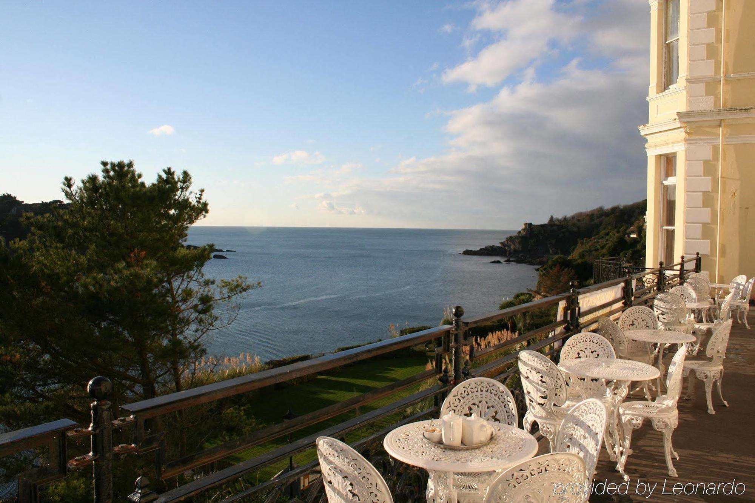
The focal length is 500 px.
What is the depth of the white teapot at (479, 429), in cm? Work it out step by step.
Edge pixels: (474, 413), (474, 446)
Real span: about 18.2 cm
Apparent span = 446 - 413 = 33 px
Depth = focal length * real span / apparent span = 500 * 18.2 / 33 = 275.8 cm
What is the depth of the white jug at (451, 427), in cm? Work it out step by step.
Edge pixels: (451, 412), (451, 446)
Real span: about 18.8 cm
Apparent span = 446 - 412 = 34 px
Depth = focal length * real span / apparent span = 500 * 18.8 / 34 = 276.5 cm
